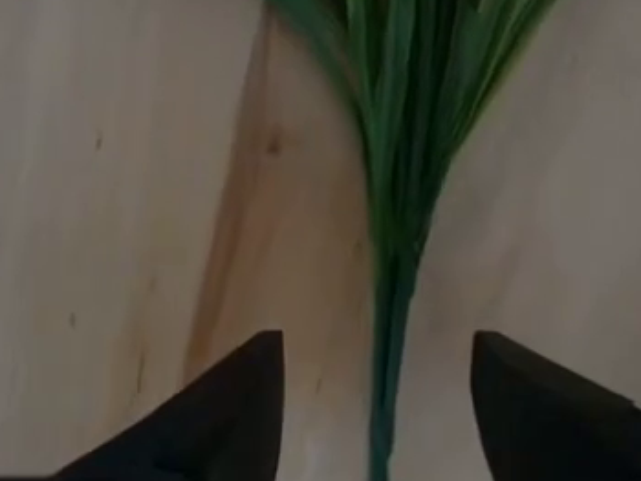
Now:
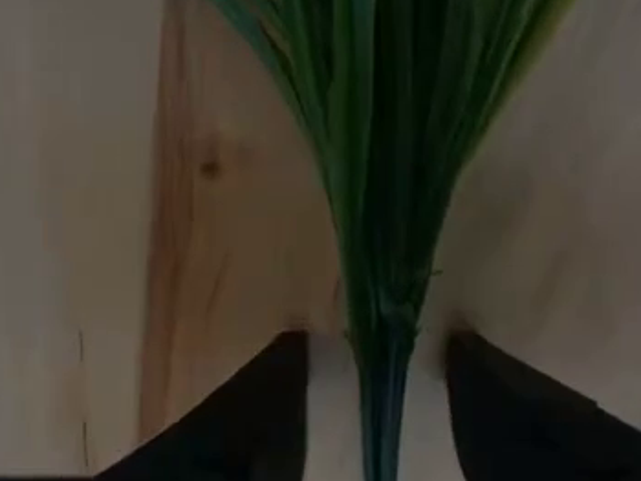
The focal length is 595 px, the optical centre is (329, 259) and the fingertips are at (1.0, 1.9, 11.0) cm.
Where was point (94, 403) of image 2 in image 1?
[153, 338]
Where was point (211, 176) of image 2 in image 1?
[273, 154]
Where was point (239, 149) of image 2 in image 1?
[293, 138]
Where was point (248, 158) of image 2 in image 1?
[299, 145]
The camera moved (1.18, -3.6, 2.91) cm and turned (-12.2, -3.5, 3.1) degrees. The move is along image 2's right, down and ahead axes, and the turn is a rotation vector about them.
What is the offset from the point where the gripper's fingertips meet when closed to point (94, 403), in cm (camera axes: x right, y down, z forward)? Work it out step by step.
In image 1: (153, 338)
Lens distortion: small
Without the rotation = (153, 338) rotated by (12.2, 3.5, -3.1) degrees = (194, 219)
Shift in y = 219 - 403 = -184 px
Pixels from centre = 219 - 259 = -40 px
Depth = (focal length * move down - pixels from centre * move ahead) / shift = (595 * (-3.6) - (-40) * 2.91) / (-184) = (-2142 - (-116.4)) / (-184) = -2025.6 / (-184) = 11.0 cm
Right of the camera = (x - centre x) * depth / focal length = (94 - 329) * 11.0 / 595 = -4.3 cm
Down from the camera = (y - centre y) * depth / focal length = (403 - 259) * 11.0 / 595 = 2.7 cm
Offset = (right, down, depth) - fingertips = (-4.3, 2.7, 11.0) - (1.0, 1.9, 11.0) = (-5.3, 0.8, 0.0) cm
Would closing now pinch that exact spot? no
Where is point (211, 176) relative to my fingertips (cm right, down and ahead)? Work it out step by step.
In image 1: (273, 154)
Lens distortion: small
Without the rotation = (273, 154) rotated by (12.2, 3.5, -3.1) degrees = (298, 19)
Shift in y = 19 - 176 = -157 px
Pixels from centre = 19 - 259 = -240 px
Depth = (focal length * move down - pixels from centre * move ahead) / shift = (595 * (-3.6) - (-240) * 2.91) / (-157) = (-2142 - (-698.4)) / (-157) = -1443.6 / (-157) = 9.2 cm
Right of the camera = (x - centre x) * depth / focal length = (211 - 329) * 9.2 / 595 = -1.8 cm
Down from the camera = (y - centre y) * depth / focal length = (176 - 259) * 9.2 / 595 = -1.3 cm
Offset = (right, down, depth) - fingertips = (-1.8, -1.3, 9.2) - (1.0, 1.9, 11.0) = (-2.8, -3.2, -1.8) cm
Would closing now pinch that exact spot? no
